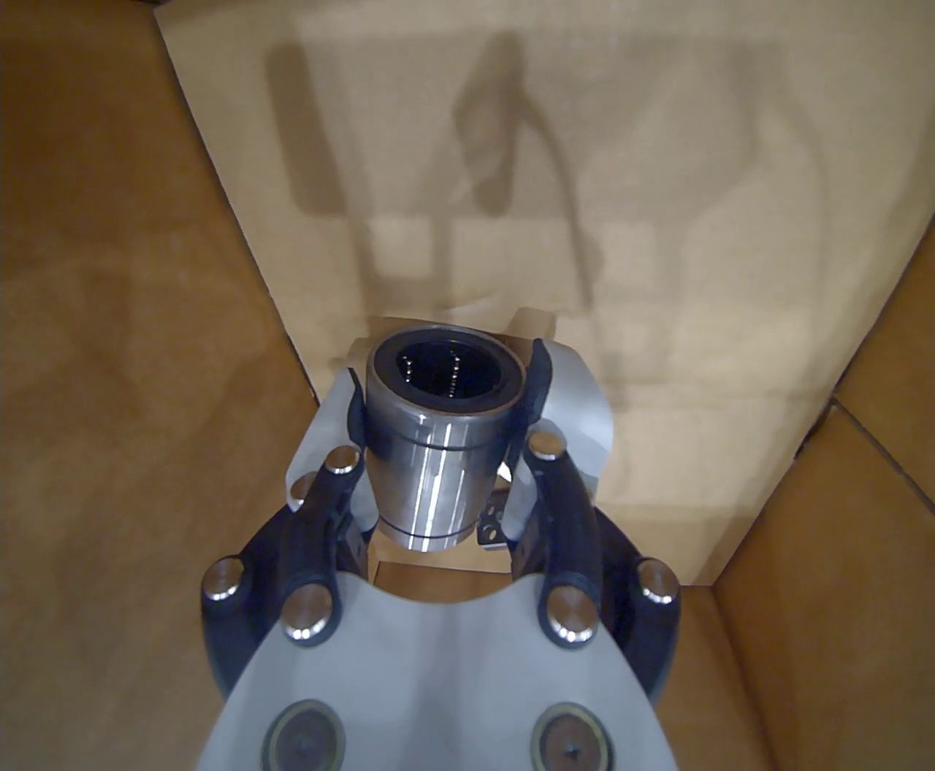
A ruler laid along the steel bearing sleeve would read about 7.8 centimetres.
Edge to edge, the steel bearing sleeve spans 4.2 centimetres.
